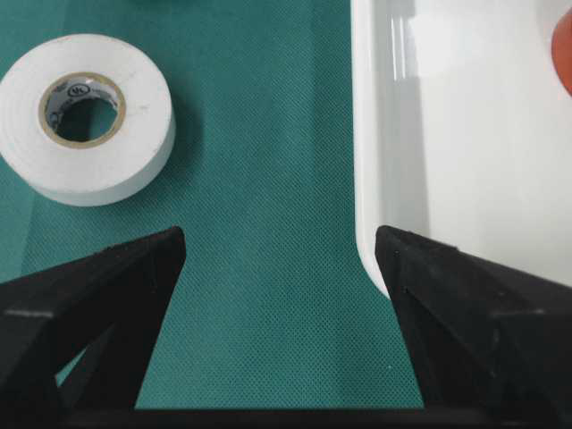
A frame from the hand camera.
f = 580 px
Could you estimate how far the point at <285, 343> is from the camera?
Approximately 24.4 centimeters.
Compute the depth of the point at <315, 114> in camera coordinates.
That's 27.6 centimeters.
How far from the camera would you say the point at <130, 182> is?
It's 24.6 centimeters away.
What distance separates the point at <435, 115> from the camera?
Estimated at 28.0 centimeters.
